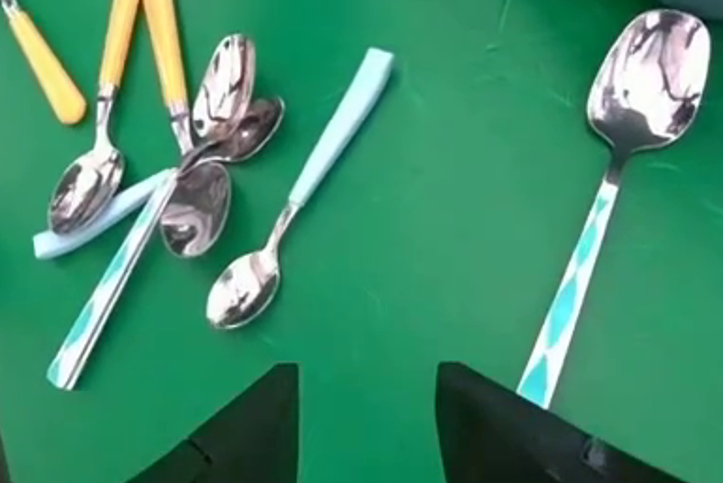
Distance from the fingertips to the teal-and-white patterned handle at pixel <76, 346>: 0.236 metres.
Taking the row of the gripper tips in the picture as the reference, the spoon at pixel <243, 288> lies above it.
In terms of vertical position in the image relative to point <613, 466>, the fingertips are further up.
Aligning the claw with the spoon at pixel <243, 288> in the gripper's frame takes 0.040 metres to the left and 0.048 metres down.
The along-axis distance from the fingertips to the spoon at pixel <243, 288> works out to 0.171 metres.
